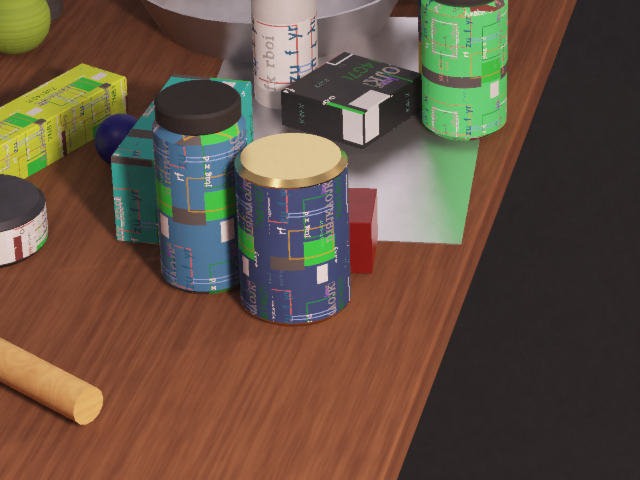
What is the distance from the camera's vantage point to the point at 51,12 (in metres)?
2.13

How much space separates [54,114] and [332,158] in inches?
12.30

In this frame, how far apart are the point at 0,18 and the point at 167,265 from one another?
399mm

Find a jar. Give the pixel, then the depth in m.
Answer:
[198,184], 1.690 m

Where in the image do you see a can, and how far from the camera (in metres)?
[293, 229], 1.658 metres

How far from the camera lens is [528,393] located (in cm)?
312.1

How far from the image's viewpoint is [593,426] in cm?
305.4

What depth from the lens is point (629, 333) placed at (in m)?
3.24

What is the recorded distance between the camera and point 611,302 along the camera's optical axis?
10.842 ft

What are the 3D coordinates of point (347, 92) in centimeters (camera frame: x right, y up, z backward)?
(2.1, 11.1, -193.4)

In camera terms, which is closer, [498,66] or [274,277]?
[274,277]

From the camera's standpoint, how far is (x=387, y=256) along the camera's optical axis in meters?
1.78

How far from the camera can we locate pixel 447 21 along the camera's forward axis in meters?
1.87

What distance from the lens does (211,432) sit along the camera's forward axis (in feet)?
5.22

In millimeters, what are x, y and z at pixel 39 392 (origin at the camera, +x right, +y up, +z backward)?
(-175, -95, -1606)

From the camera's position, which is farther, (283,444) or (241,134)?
(241,134)

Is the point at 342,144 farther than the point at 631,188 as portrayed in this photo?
No

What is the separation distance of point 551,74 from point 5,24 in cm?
195.0

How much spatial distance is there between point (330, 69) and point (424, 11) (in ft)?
0.37
